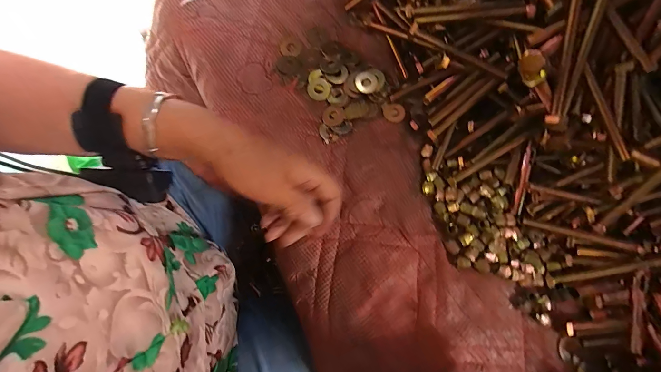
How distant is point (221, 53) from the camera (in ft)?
1.078

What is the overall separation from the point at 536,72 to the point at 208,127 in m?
0.262

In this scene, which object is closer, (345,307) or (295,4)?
(345,307)

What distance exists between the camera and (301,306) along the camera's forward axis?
1.044 ft

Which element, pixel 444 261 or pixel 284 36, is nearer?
pixel 444 261

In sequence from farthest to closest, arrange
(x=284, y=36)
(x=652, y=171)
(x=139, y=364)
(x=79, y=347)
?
(x=284, y=36) → (x=652, y=171) → (x=139, y=364) → (x=79, y=347)

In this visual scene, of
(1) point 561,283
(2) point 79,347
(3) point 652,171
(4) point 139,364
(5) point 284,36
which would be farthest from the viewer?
(5) point 284,36

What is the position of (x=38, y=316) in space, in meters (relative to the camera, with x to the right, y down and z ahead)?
(-0.149, 0.066, 0.153)

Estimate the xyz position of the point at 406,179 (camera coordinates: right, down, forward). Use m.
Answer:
(0.081, -0.007, 0.318)

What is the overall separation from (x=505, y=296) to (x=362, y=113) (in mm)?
235

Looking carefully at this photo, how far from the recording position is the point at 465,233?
0.305 m

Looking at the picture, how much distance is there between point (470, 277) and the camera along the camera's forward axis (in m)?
0.298

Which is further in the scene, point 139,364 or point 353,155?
point 353,155

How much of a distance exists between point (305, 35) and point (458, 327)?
34.7 centimetres

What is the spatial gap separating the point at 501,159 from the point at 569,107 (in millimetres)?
77

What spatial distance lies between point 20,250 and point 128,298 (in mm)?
65

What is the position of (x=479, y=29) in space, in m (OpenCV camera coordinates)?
(0.149, -0.157, 0.302)

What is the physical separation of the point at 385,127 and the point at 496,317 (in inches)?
8.65

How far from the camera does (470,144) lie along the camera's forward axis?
0.325 m

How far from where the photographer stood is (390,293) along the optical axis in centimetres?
28.9

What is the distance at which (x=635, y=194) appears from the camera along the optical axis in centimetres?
26.3

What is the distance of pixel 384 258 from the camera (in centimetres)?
29.6

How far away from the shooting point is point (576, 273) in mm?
293
